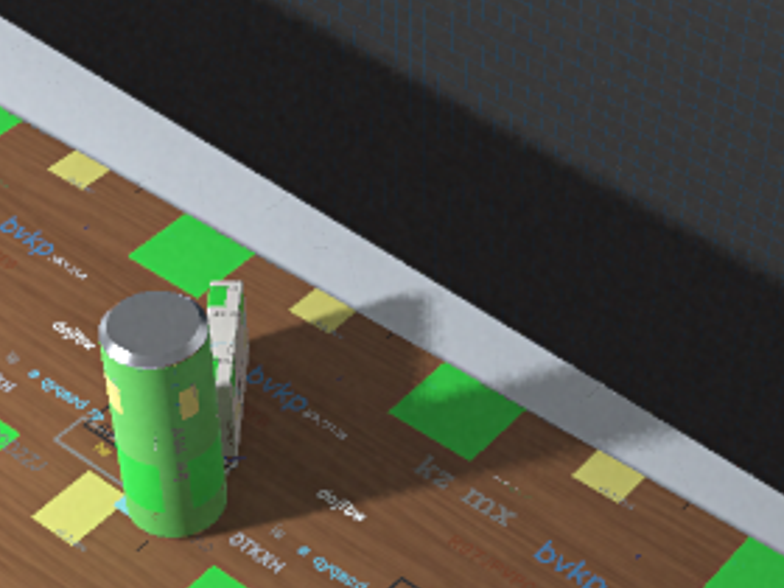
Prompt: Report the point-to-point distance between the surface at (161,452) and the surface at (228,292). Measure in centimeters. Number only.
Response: 13.6

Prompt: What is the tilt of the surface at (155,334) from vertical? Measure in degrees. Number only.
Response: 90

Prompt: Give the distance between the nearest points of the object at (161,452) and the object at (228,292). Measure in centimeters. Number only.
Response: 1.0

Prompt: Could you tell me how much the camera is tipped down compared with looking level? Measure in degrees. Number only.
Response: 43

